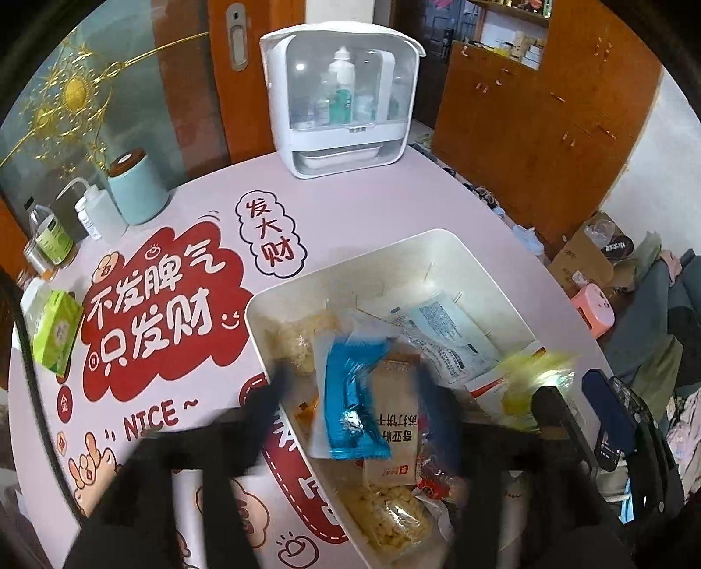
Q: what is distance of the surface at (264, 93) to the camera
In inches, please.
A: 16.9
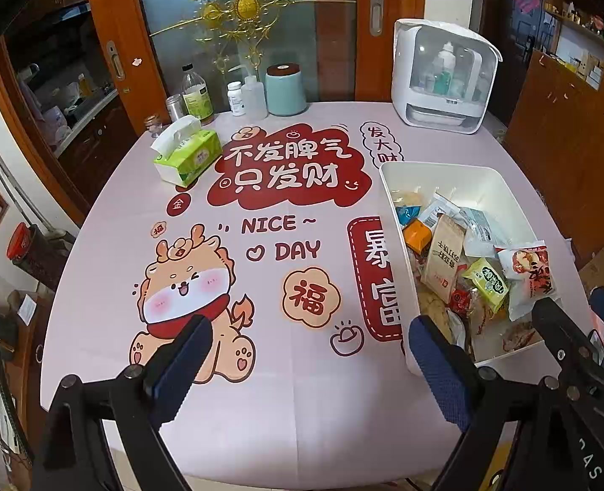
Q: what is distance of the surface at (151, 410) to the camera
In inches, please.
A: 2.3
